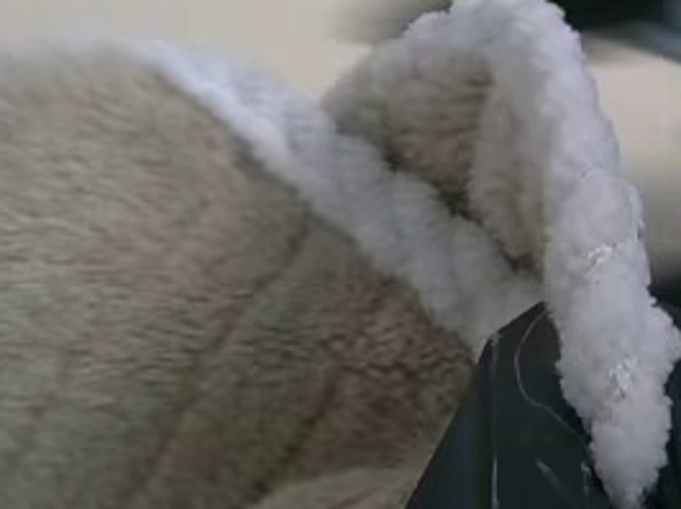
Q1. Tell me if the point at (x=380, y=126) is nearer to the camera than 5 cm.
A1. no

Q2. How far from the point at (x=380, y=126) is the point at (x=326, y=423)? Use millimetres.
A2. roughly 33 mm

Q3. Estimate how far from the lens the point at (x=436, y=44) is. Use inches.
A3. roughly 4.1 in

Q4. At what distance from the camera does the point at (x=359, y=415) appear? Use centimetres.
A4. roughly 10.8 cm

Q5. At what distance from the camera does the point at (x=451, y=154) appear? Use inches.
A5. roughly 4.2 in

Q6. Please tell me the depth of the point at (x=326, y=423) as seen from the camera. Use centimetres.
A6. roughly 10.8 cm

